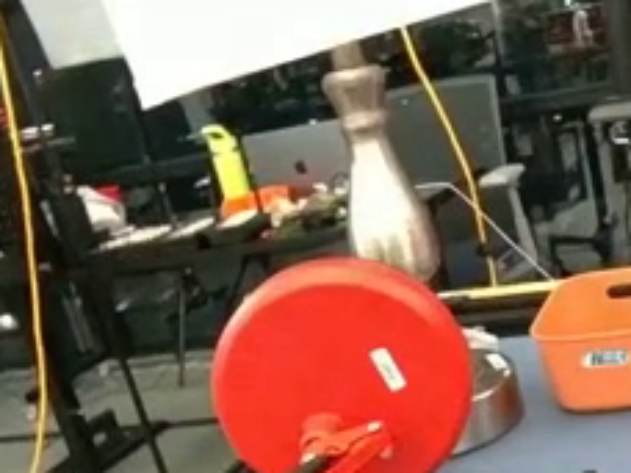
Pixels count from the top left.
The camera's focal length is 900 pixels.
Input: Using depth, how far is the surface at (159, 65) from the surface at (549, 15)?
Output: 2.72 m
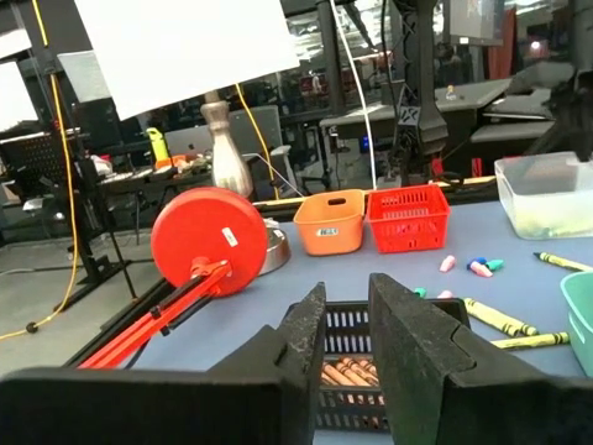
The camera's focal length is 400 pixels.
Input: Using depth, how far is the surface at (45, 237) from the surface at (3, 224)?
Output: 0.41 m
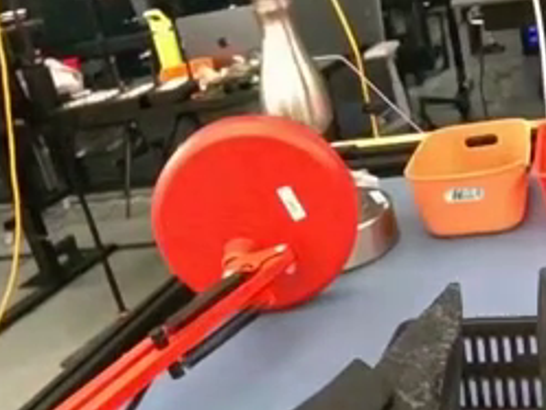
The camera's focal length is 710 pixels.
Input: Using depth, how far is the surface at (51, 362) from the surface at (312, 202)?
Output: 2.10 m
